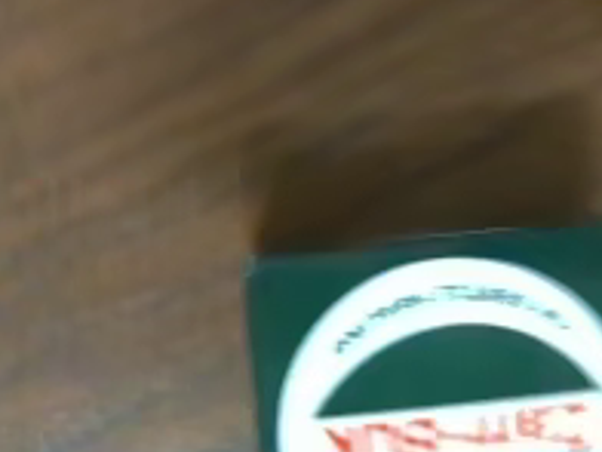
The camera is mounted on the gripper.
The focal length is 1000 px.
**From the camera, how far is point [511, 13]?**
Roughly 17.9 cm.

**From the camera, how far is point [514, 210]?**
Roughly 18.0 cm.

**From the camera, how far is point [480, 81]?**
Roughly 17.9 cm.

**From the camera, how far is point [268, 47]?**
Roughly 18.0 cm.

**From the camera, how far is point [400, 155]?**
Roughly 18.0 cm.

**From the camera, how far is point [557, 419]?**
Roughly 15.2 cm.

